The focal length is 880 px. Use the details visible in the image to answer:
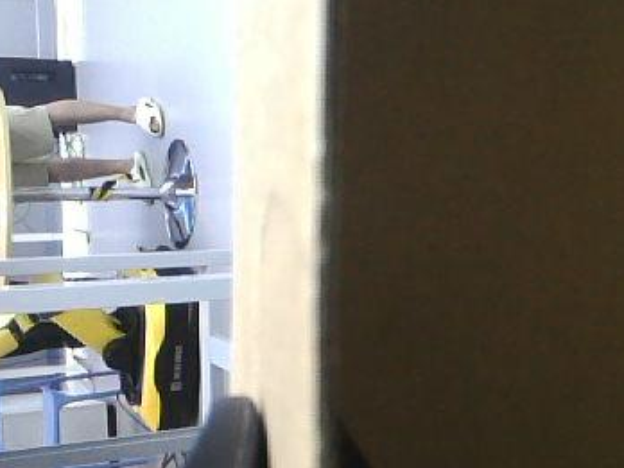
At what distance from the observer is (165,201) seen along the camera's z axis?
385.3 centimetres

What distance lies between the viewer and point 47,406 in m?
4.271

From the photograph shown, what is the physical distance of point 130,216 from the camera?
169.95 inches

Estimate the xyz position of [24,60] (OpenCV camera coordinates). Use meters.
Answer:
(-1.582, -0.959, 4.805)

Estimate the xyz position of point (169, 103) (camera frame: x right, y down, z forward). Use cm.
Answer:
(-61.5, -56.6, 379.1)

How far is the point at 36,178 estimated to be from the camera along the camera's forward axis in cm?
403.1

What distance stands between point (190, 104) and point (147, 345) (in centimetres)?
102.3

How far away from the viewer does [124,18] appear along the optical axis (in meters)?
4.252

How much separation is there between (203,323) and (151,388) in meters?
0.380

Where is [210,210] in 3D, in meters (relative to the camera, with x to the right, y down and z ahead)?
(-0.397, -0.092, 3.449)

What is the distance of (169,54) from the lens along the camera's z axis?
3755 mm

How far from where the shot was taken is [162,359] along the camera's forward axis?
3676 millimetres

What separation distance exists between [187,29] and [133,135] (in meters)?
0.840

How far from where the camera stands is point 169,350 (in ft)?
12.106

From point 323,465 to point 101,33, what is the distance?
472.3 cm

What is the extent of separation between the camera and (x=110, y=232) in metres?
4.602
